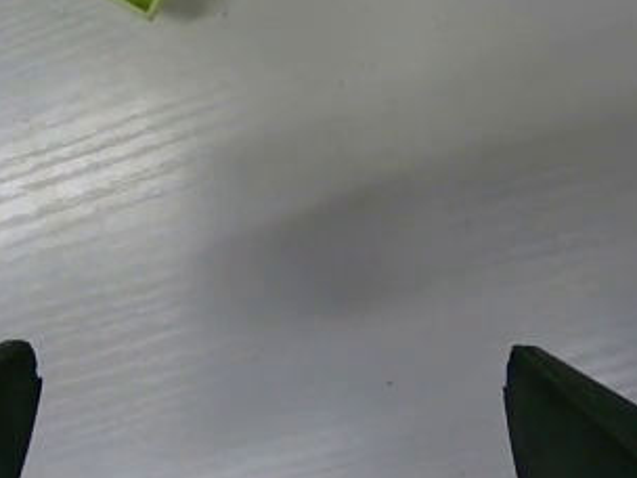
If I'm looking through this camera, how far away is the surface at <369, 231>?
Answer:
21.5 cm
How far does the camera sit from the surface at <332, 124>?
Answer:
21.1 cm
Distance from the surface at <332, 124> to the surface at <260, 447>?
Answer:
9.0 cm
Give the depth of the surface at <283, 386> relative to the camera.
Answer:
22.2 cm
